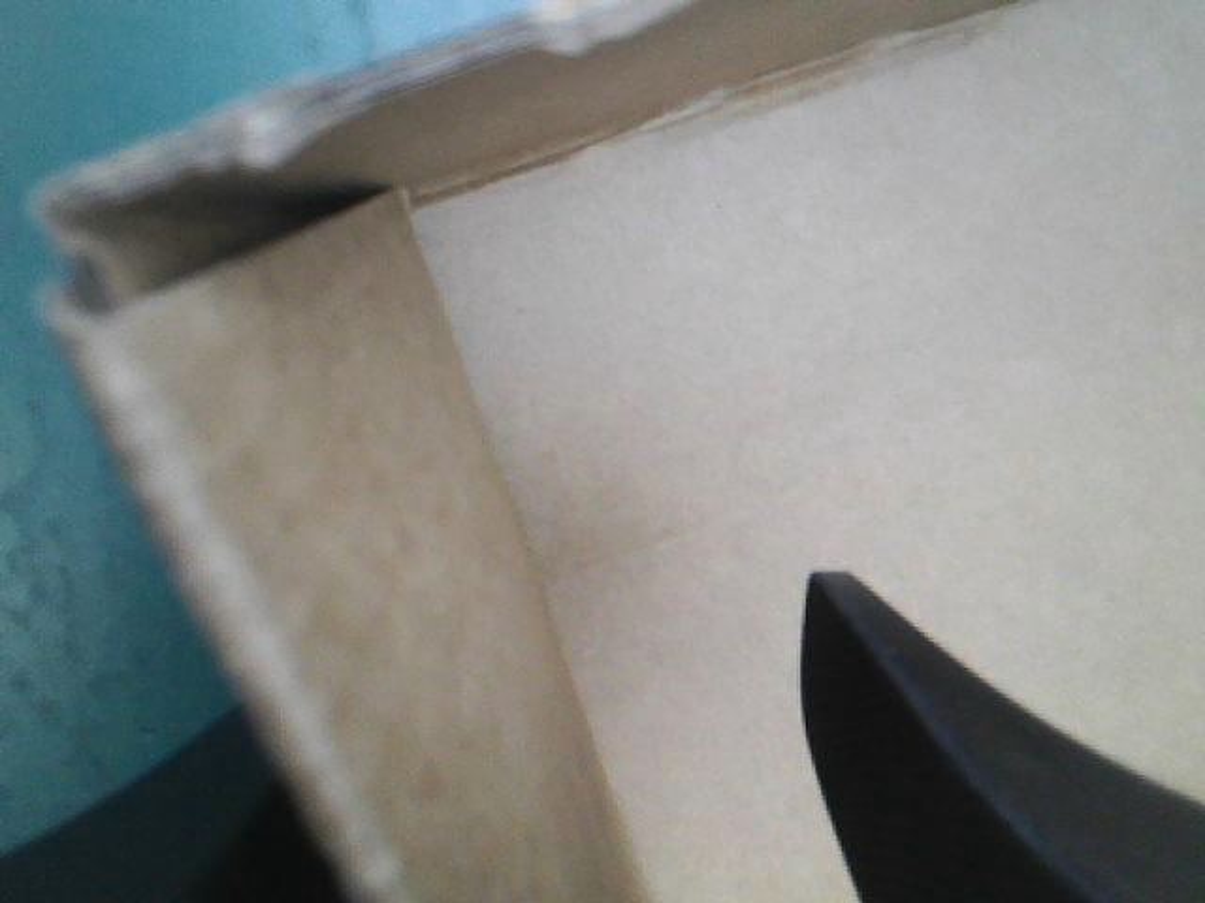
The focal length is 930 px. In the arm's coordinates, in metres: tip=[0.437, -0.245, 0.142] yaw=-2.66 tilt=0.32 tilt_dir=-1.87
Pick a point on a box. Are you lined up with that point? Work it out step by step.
Box: at (503, 352)
Where the gripper would land: (529, 524)
Gap right in the image ≈ -0.003 m
Gap up in the image ≈ 0.035 m
Image right, in the arm's axes = (cos(yaw), sin(yaw)) = (cos(-2.66), sin(-2.66)) = (-0.886, -0.463)
Image up, in the arm's axes = (-sin(yaw), cos(yaw)) = (0.463, -0.886)
Move = gap right × image right + gap up × image up = -0.003 × (-0.886, -0.463) + 0.035 × (0.463, -0.886) = (0.019, -0.030) m
New position = tip + move = (0.437, -0.245) + (0.019, -0.030) = (0.456, -0.275) m
Distance to move = √(0.019² + (-0.030)²) = 0.036 m
Lined up (within 0.02 m)? 0.036 ≥ 0.02, so no
